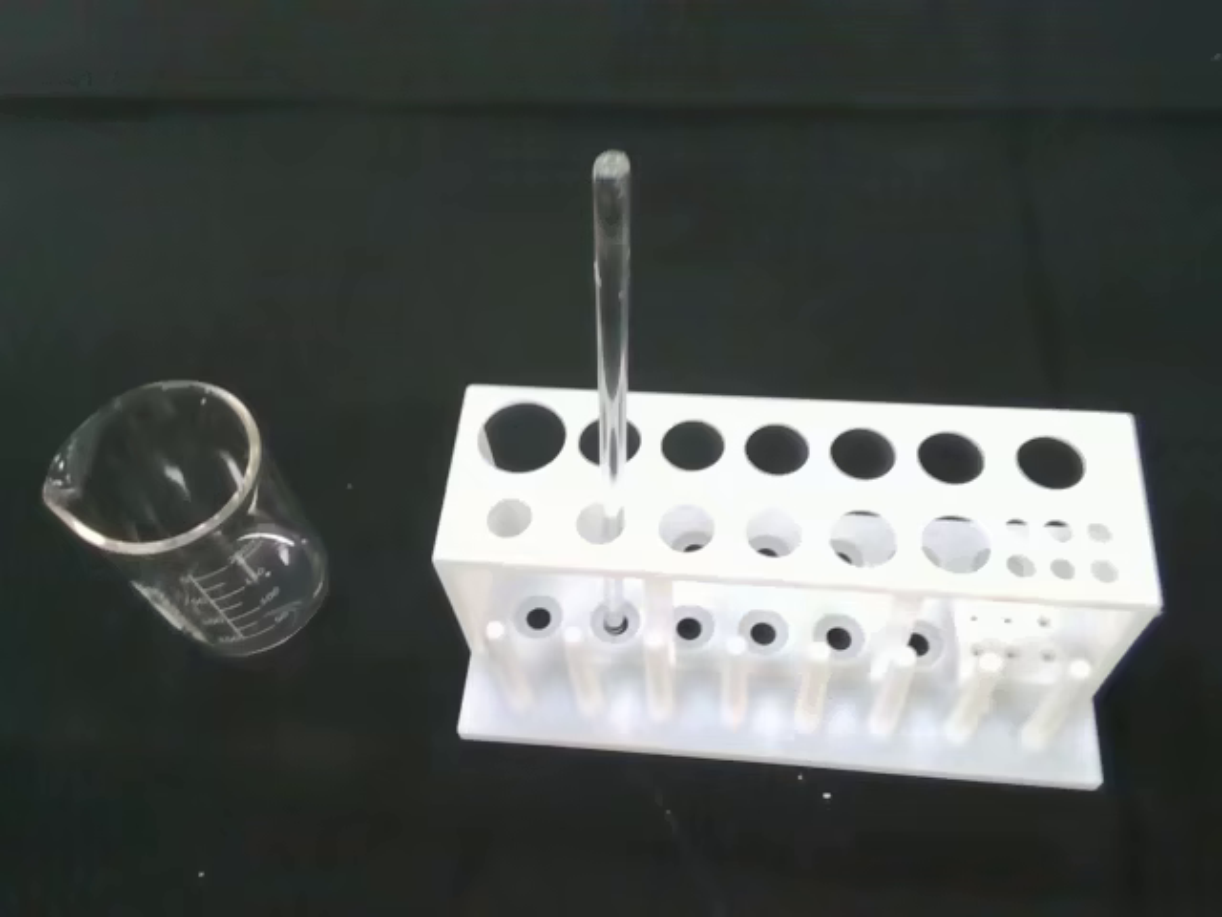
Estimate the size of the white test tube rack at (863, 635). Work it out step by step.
Physical size: about 22.4 cm
Opposite edges: (435, 566), (1160, 604)
Size in the image = sqrt((1160 - 435)^2 + (604 - 566)^2) = 726 px
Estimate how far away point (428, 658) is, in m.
0.455
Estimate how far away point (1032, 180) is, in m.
0.570
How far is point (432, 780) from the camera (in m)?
0.429
